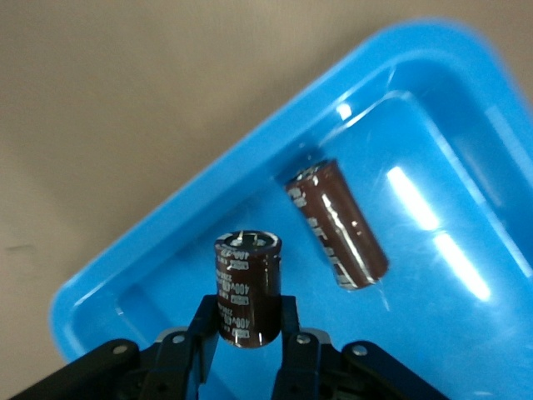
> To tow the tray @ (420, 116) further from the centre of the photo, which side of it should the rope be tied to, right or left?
Right.
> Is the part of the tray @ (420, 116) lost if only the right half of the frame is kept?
No.
